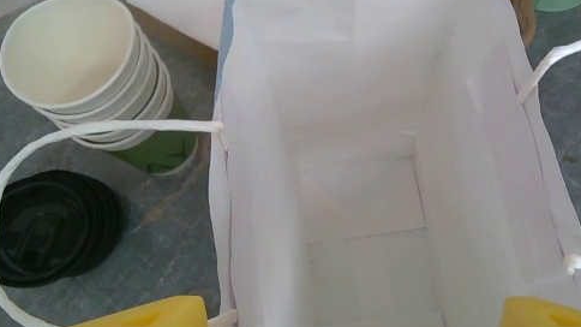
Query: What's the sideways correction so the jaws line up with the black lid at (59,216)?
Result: Left 9.6 inches.
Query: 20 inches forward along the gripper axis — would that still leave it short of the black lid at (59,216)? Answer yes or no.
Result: No.
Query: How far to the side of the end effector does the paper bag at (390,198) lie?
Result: Right 1.4 inches.
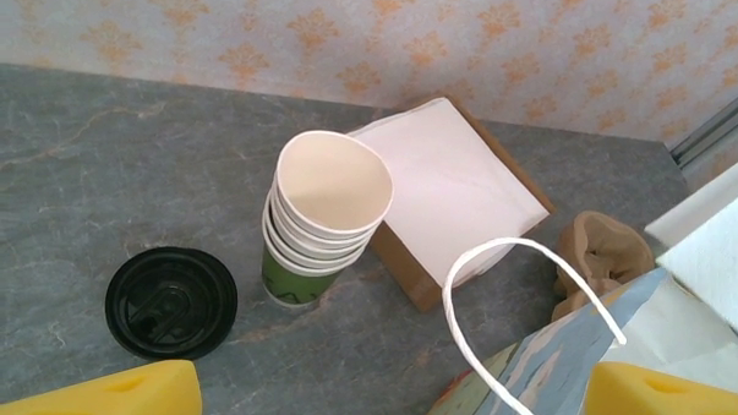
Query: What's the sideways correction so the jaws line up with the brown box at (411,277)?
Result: Right 0.8 inches.
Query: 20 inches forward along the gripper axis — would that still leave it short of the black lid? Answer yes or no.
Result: No.
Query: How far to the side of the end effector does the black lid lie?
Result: Left 6.9 inches.
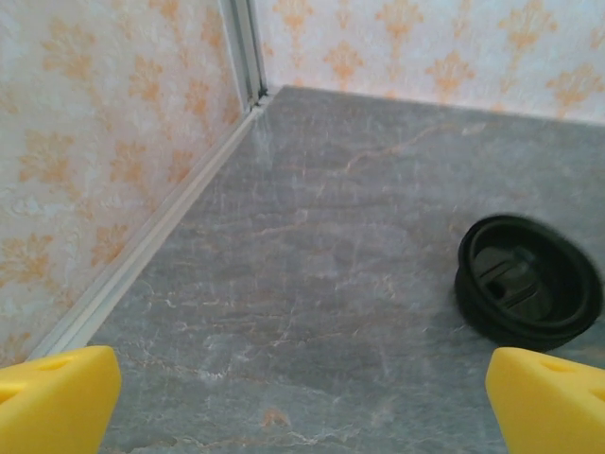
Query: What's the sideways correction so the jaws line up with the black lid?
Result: Right 6.2 inches.
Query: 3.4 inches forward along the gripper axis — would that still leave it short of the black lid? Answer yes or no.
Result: Yes.
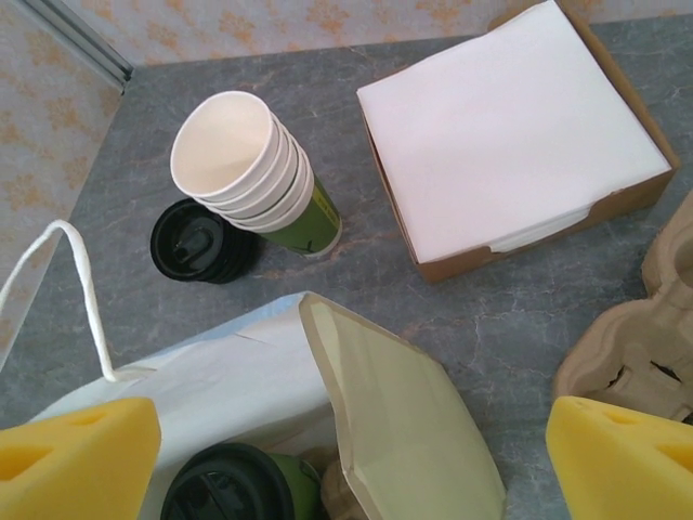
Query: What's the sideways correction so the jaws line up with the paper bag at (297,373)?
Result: Left 1.2 inches.
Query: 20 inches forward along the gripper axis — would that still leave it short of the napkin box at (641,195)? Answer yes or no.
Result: No.
